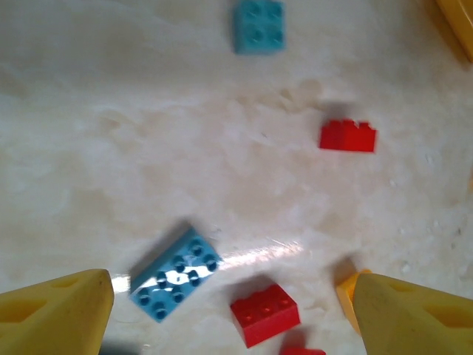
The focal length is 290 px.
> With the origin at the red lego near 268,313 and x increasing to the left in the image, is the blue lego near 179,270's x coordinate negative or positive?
positive
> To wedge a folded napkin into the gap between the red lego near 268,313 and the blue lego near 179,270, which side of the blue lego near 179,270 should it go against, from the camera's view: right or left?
right
